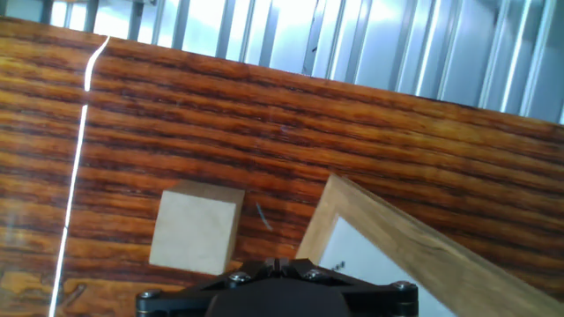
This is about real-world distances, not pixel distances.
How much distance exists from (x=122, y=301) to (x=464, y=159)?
0.351 meters

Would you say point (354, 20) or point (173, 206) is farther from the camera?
point (354, 20)

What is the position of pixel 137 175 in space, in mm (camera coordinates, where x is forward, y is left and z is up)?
(373, 137, -19)

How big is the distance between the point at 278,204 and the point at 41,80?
24.4 cm

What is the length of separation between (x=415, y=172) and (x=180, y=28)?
256mm

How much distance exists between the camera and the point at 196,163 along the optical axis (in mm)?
373

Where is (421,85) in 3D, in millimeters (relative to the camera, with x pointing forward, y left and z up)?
(373, -128, 65)

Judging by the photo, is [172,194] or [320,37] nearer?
[172,194]

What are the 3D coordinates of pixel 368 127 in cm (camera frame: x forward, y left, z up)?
(37.4, -7.9, 2.6)

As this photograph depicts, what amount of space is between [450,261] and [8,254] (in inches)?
15.34

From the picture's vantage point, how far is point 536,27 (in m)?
0.371

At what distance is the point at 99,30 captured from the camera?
363mm

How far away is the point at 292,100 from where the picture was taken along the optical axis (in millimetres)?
371

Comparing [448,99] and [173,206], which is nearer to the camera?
[173,206]

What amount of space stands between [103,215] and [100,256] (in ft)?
0.131

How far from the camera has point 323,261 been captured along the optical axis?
33.7 centimetres

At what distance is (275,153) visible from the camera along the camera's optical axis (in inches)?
14.71

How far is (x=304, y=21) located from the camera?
0.367 meters

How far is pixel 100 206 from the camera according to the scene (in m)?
0.375

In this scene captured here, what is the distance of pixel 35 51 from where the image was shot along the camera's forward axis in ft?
1.188

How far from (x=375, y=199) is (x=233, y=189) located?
13.8 centimetres
